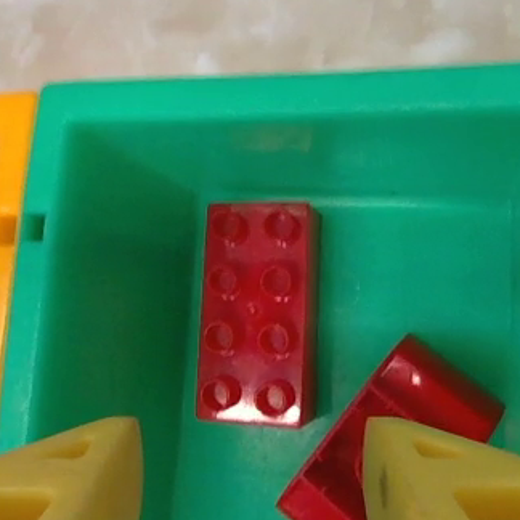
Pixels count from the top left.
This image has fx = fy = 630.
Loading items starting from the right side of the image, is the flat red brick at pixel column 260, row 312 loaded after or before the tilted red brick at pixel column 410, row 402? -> after
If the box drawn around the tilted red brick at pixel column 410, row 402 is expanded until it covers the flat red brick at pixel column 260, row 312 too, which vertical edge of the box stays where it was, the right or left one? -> right
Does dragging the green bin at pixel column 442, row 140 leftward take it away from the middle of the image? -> no
